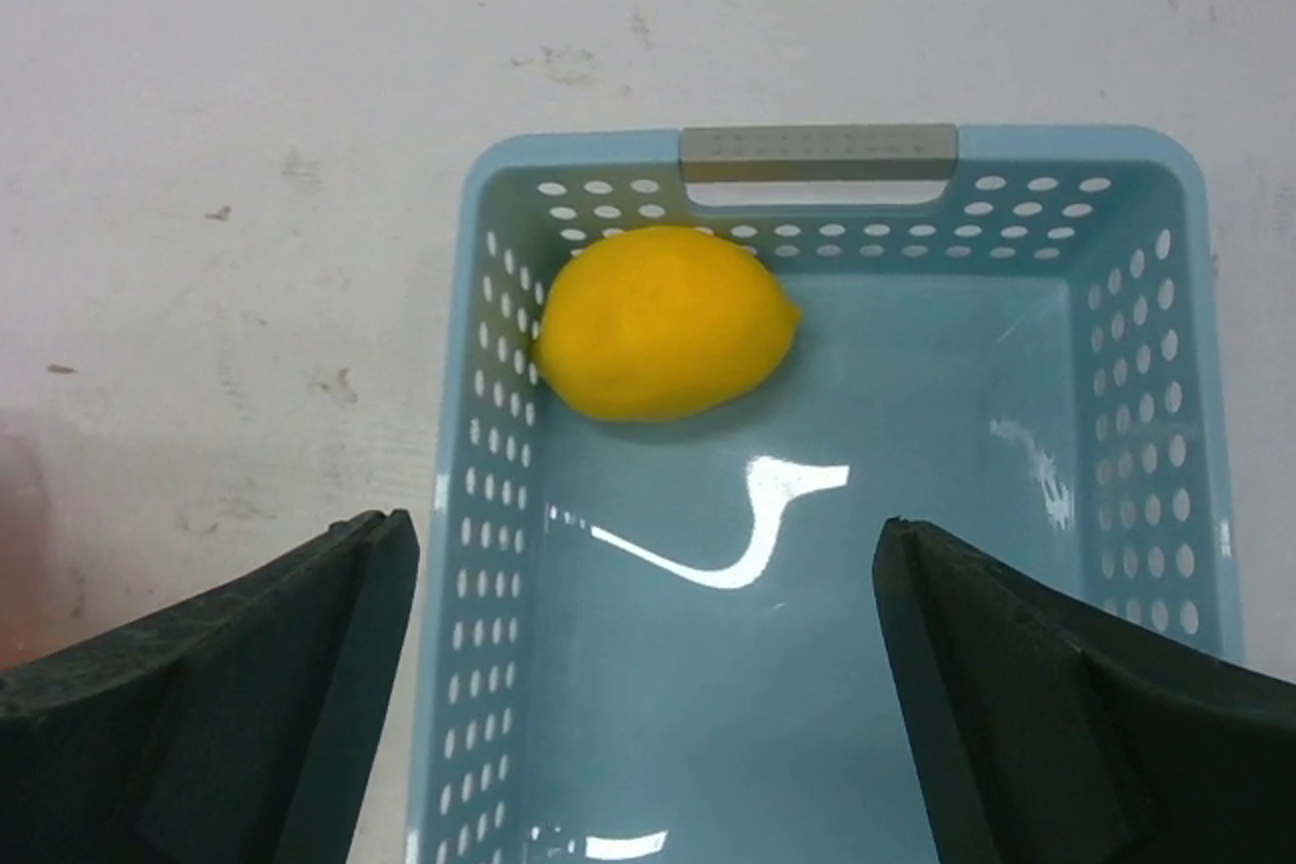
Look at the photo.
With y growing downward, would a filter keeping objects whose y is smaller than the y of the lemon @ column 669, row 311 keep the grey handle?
yes

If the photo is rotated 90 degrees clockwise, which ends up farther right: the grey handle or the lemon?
the grey handle

